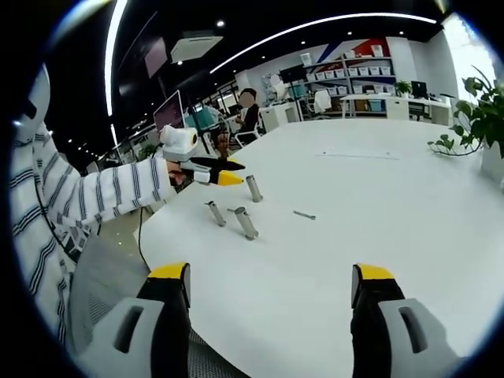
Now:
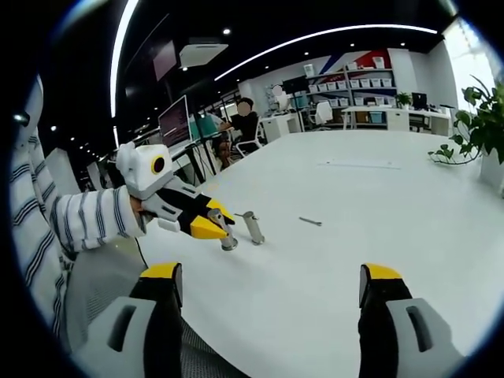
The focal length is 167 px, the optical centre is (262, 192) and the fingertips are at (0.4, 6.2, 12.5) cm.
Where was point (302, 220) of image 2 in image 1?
[296, 214]
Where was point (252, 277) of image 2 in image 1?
[246, 272]
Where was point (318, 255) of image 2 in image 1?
[311, 251]
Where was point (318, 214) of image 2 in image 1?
[313, 207]
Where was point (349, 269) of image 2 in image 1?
[342, 266]
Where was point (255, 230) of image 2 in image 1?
[248, 225]
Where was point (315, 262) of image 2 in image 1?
[308, 258]
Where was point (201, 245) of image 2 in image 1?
[198, 240]
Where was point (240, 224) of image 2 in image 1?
[233, 219]
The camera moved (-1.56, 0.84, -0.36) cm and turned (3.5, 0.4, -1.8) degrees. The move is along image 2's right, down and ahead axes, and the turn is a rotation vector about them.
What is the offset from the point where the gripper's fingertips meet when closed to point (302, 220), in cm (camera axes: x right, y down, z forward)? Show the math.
Same point in image 1: (296, 214)
Lens distortion: small
With the camera's turn undone = (296, 214) rotated by (-3.5, -0.4, 1.8) degrees = (294, 225)
Shift in x = 294 − 302 = -8 px, too small to triangulate
Depth by eye ≈ 32.4 cm
Right of the camera ≈ 8.0 cm
Down from the camera ≈ 5.6 cm
Offset = (right, down, depth) − fingertips = (8.0, 5.6, 32.4) − (0.4, 6.2, 12.5) = (7.6, -0.6, 19.9) cm
Between the fingers? no
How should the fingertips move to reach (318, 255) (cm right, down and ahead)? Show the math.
Same point in image 1: (311, 251)
Lens distortion: small
With the camera's turn undone = (311, 251) rotated by (-3.5, -0.4, 1.8) degrees = (309, 264)
Shift in x = 309 − 318 = -9 px, too small to triangulate
Depth by eye ≈ 23.8 cm
Right of the camera ≈ 8.8 cm
Down from the camera ≈ 9.8 cm
Offset = (right, down, depth) − fingertips = (8.8, 9.8, 23.8) − (0.4, 6.2, 12.5) = (8.4, 3.6, 11.3) cm
Between the fingers? no
